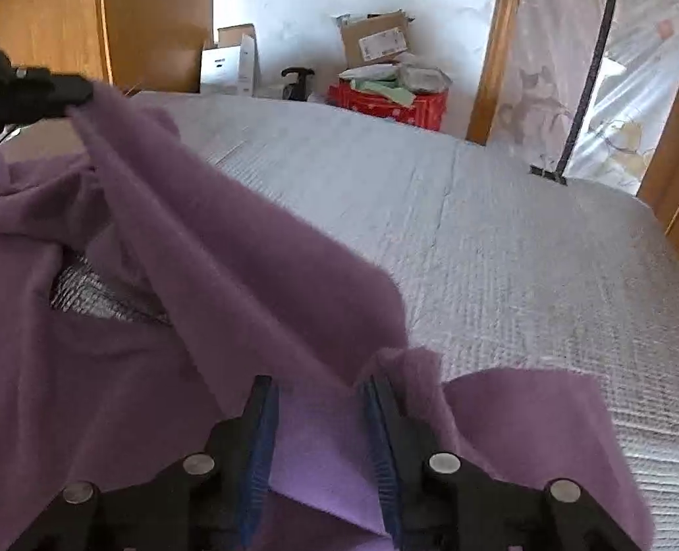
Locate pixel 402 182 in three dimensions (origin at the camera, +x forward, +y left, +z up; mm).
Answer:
(362, -58, 86)

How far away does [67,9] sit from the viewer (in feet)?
2.312

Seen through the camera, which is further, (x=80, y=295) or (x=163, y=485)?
(x=80, y=295)

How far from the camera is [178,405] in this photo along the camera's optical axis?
0.576 feet

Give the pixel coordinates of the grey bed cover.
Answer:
(523,266)

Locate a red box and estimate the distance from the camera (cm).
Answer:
(388, 109), 102.6 cm

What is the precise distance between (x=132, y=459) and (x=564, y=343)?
257mm

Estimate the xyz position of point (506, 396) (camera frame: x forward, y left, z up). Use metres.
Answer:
(0.184, -0.084, -0.060)

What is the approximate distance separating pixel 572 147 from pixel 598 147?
127mm

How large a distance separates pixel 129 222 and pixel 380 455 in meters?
0.131

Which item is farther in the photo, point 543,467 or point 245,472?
point 543,467

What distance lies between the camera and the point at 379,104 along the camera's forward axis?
102.5cm

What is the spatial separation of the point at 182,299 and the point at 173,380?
0.195 feet

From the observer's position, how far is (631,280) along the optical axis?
295mm

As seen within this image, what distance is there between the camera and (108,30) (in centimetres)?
77.0

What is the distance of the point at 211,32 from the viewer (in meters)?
1.227

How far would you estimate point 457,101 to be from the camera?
1213 millimetres

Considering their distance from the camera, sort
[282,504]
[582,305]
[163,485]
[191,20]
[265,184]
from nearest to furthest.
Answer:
[163,485]
[282,504]
[582,305]
[265,184]
[191,20]

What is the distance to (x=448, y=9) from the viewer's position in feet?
3.345
